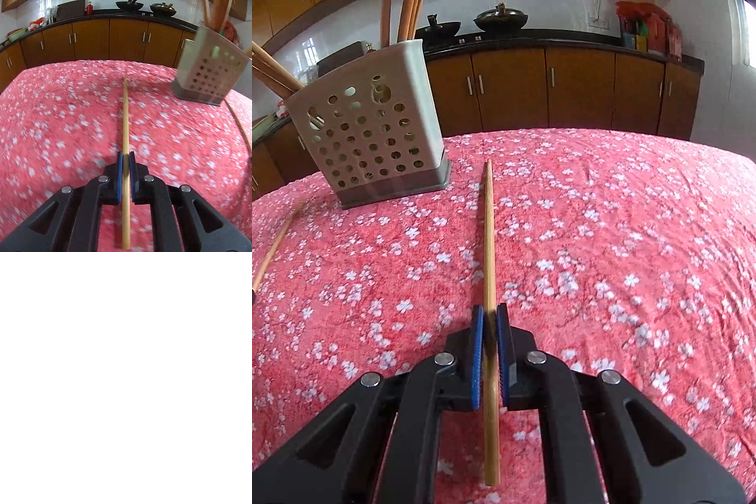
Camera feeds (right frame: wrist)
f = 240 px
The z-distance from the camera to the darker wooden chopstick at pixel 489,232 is 16.9cm.
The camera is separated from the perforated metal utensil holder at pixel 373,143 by 17.4cm.
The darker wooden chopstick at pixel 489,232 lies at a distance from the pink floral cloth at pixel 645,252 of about 11.7cm.
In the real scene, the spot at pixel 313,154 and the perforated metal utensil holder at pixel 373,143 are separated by 7.2cm, point to point.
